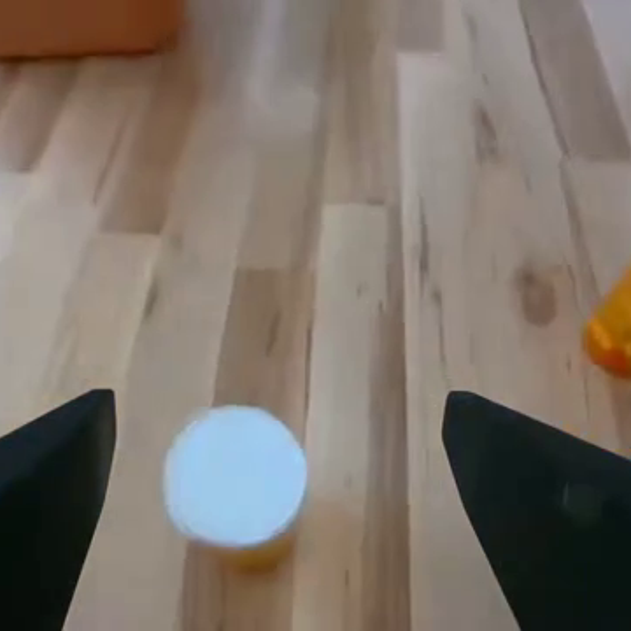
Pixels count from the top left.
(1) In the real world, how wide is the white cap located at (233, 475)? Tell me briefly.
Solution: Around 43 millimetres, I'd say.
